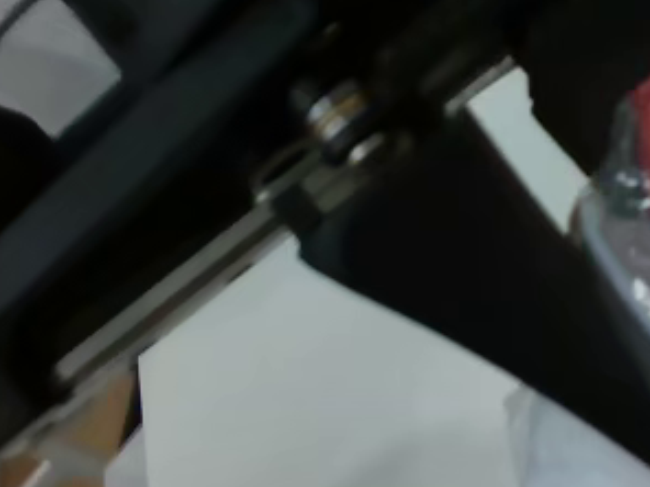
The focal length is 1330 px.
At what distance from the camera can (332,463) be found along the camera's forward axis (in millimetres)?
460

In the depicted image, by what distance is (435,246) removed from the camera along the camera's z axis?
0.15m

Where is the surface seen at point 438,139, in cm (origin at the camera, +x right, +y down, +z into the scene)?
(1.3, -1.2, 14.8)

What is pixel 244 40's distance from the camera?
0.460 feet

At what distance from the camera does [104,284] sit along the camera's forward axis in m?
0.15

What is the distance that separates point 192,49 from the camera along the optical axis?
14.3cm

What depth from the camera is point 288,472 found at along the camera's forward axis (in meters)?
0.48

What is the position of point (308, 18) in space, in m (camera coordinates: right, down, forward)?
(-0.002, -0.023, 0.136)

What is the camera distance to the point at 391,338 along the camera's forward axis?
46.4cm

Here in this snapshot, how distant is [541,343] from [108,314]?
0.05m

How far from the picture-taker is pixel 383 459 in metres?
0.44

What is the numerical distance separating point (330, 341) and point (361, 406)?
44 mm

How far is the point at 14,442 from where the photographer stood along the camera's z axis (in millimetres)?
157

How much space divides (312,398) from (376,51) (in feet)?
1.16

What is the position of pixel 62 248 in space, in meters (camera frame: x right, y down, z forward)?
(-0.028, 0.001, 0.148)
